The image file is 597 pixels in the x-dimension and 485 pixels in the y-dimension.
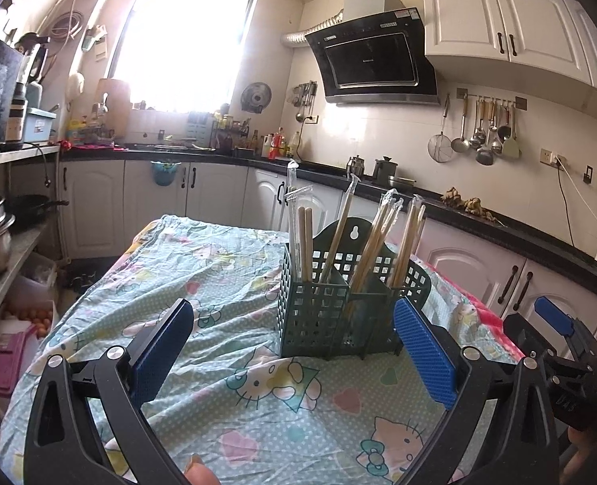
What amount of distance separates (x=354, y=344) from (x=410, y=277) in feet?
0.379

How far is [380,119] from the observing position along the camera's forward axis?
142.4 cm

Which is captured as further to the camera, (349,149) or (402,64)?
(349,149)

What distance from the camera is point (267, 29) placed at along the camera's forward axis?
171.9cm

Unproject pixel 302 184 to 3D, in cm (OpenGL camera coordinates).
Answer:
(2.2, 29.3, -122.8)

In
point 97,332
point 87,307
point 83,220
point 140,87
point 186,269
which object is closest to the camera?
point 97,332

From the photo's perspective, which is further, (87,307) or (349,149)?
(349,149)

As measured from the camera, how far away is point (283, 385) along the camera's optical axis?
9.00 inches

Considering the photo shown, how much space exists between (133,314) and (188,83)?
204.8cm

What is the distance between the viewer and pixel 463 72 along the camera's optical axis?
83.0 cm

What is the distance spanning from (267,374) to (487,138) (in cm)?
140.0

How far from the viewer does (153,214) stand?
4.237ft

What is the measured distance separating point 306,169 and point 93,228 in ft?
4.257

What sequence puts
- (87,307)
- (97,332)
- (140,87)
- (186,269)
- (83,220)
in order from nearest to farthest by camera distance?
(97,332) < (87,307) < (186,269) < (83,220) < (140,87)

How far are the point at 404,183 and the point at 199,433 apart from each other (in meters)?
1.215

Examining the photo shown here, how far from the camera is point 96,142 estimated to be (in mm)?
1065

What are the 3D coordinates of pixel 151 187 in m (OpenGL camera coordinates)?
(-0.850, 0.314, -1.225)

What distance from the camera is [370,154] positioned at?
1.514 metres

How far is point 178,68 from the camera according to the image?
147.3 centimetres

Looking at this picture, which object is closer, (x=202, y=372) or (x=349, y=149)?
(x=202, y=372)

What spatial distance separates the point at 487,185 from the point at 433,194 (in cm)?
32.6

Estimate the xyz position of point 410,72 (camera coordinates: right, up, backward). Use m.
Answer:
(0.647, 0.957, -1.055)

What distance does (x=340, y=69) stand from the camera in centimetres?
139.6
